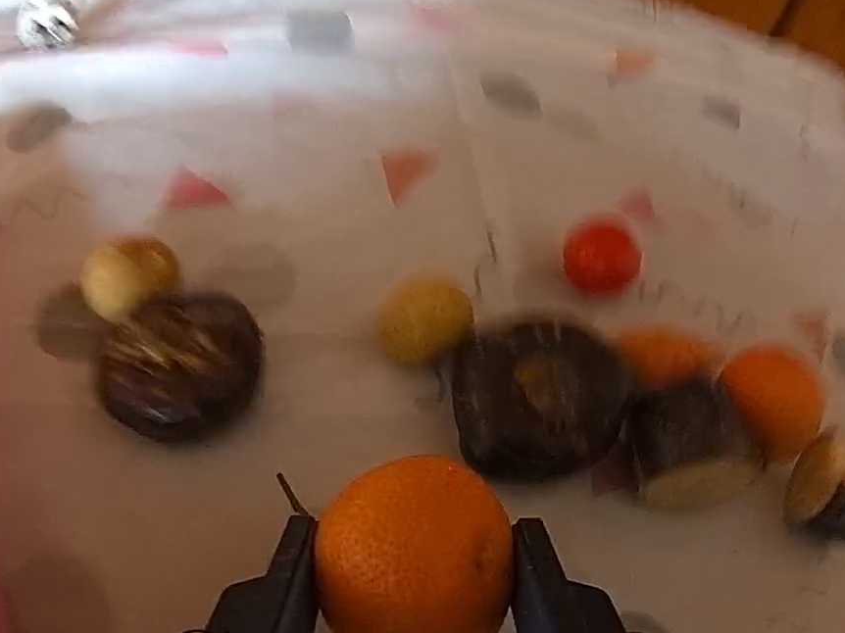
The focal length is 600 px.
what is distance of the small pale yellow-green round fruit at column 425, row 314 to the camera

Around 16.3 cm.

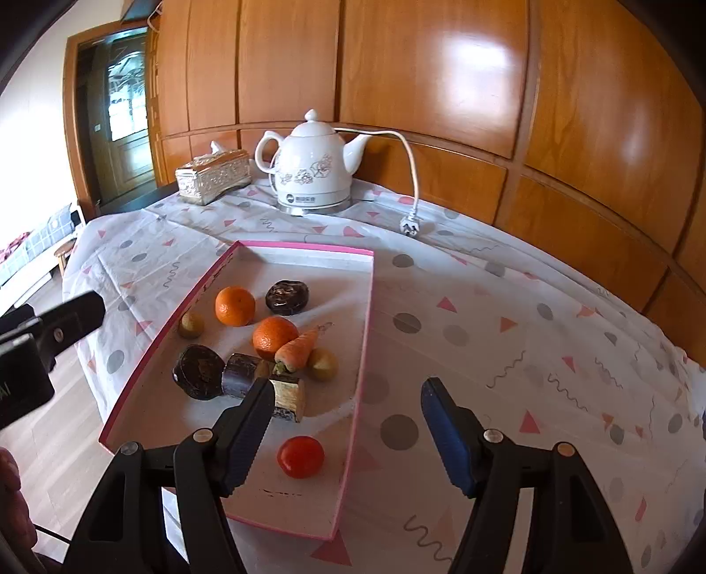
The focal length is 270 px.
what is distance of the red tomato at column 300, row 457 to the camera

Around 15.0 cm.

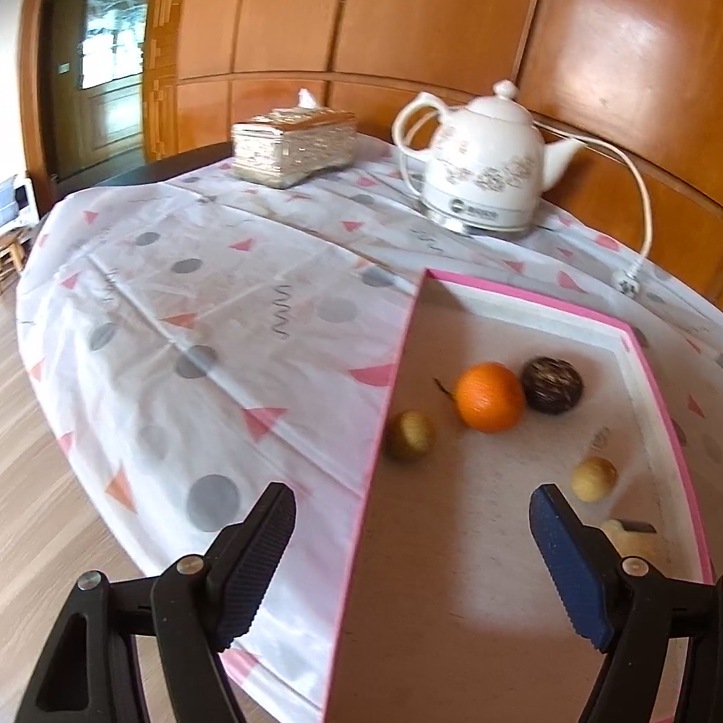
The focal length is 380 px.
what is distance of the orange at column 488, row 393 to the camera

Around 19.7 cm.

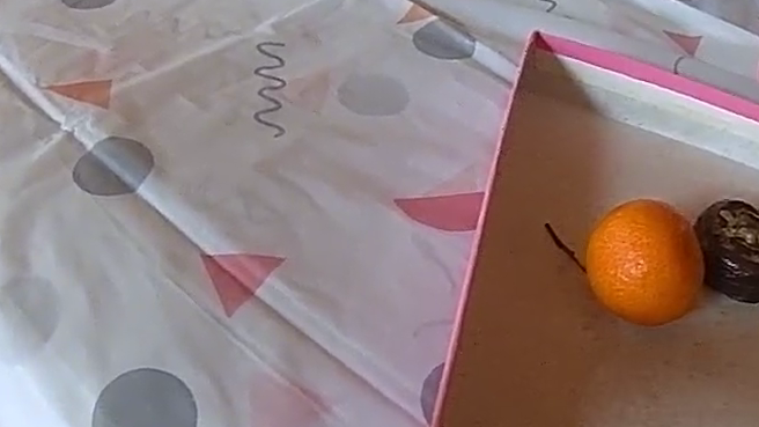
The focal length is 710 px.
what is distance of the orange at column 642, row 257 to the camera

Around 21.2 cm.

